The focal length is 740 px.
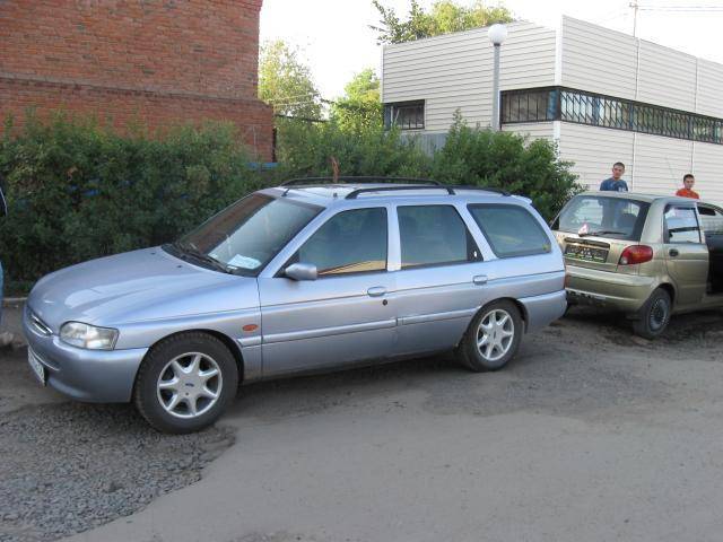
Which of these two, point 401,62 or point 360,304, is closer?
point 360,304

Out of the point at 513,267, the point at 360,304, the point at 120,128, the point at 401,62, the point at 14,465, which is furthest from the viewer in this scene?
the point at 401,62

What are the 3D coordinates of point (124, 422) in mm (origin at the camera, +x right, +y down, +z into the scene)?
(-1629, 1046, 5078)

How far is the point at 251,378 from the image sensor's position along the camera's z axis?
17.2 ft

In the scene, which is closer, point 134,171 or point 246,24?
point 134,171

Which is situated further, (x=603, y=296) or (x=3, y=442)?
(x=603, y=296)

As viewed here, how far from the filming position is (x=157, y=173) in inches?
337

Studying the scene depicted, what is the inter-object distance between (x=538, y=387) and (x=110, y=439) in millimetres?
3456

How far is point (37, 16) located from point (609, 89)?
1515 cm

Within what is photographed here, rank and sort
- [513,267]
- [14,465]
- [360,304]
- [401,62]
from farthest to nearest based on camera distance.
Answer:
[401,62]
[513,267]
[360,304]
[14,465]

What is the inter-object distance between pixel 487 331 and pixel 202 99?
31.3 feet

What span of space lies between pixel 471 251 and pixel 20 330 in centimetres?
430

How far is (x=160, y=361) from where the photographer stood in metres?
4.75

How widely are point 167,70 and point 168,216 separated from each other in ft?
20.6

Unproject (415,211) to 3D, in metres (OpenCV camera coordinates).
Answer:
(0.45, -0.50, 6.22)

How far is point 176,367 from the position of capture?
482cm

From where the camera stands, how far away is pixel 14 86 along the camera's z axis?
1221 cm

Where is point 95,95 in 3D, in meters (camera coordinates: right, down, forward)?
(-4.68, -3.09, 12.98)

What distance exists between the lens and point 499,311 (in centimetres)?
662

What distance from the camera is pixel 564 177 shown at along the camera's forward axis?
1228 centimetres

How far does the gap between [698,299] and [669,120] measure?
17.1 meters

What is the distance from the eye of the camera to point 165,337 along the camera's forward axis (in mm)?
4754

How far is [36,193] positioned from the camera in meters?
8.33
